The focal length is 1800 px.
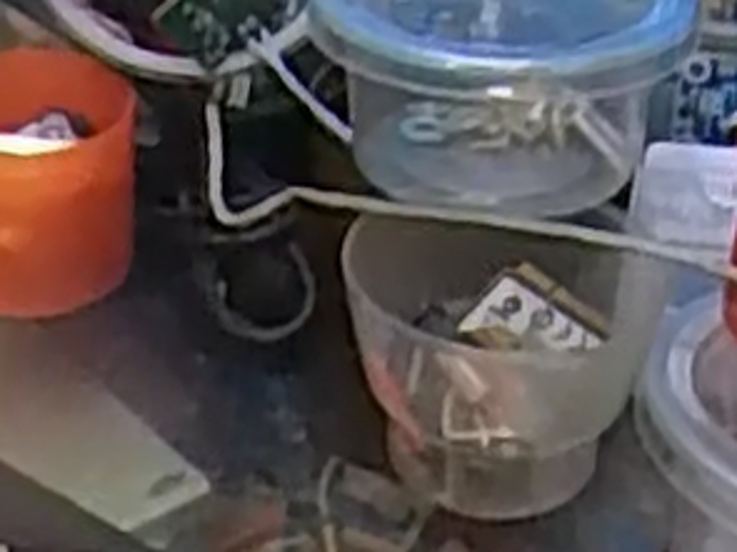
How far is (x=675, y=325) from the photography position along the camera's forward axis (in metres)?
0.353

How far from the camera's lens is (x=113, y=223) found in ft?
1.425

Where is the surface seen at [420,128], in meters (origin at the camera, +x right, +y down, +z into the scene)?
(0.012, -0.033, 0.403)

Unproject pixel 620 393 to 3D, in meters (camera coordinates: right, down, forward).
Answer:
(0.049, 0.023, 0.359)

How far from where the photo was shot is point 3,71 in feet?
1.422

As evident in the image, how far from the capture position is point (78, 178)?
40.8 centimetres

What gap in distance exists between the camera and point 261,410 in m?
0.507

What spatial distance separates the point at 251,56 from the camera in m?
0.402

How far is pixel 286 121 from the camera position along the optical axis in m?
0.458

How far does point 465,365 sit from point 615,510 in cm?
11.3

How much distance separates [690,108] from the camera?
407 millimetres

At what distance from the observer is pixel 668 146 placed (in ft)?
1.302

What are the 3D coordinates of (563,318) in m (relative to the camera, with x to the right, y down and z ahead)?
(0.040, 0.009, 0.380)
